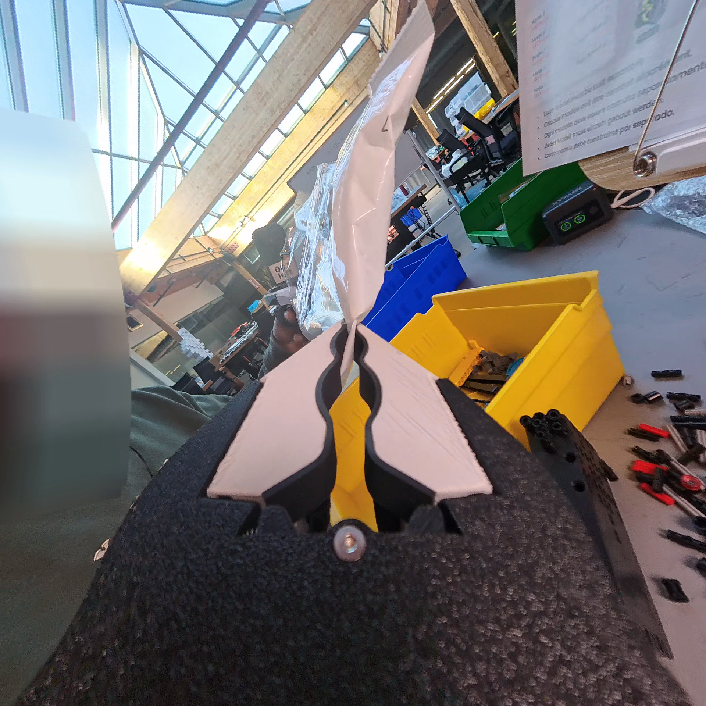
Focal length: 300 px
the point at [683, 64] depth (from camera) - 139 millimetres
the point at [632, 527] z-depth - 183 millimetres
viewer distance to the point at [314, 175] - 2254 millimetres
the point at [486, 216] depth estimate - 682 millimetres
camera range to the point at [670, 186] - 337 millimetres
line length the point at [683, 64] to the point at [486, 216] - 591 millimetres
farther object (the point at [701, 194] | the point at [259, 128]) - the point at [259, 128]
